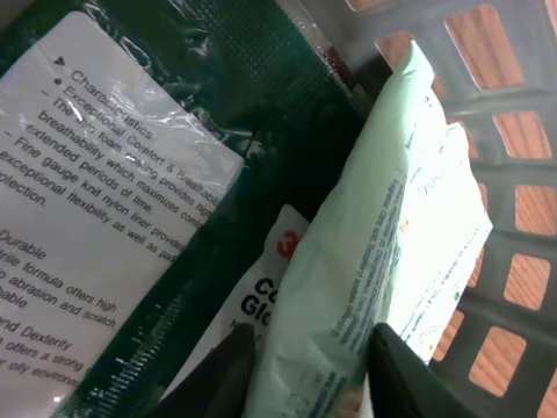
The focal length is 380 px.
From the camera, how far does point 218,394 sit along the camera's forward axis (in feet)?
0.207

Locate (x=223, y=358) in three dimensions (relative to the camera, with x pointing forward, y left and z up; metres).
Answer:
(0.074, 0.010, -0.029)

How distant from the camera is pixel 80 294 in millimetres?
90

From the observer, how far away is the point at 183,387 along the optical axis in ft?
0.208

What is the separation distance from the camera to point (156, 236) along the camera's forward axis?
0.319ft

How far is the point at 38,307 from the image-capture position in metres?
0.086

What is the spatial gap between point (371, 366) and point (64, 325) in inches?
2.79

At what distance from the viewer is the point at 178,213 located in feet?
0.325

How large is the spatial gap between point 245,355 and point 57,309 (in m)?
0.045

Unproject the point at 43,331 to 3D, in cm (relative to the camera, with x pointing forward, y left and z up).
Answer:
(8.8, 5.2, -2.7)

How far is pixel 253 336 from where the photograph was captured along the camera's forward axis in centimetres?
9.1

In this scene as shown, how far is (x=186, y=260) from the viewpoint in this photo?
0.336ft

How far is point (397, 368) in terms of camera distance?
2.67 inches

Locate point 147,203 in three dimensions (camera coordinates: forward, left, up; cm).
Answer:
(9.5, 3.2, 0.1)
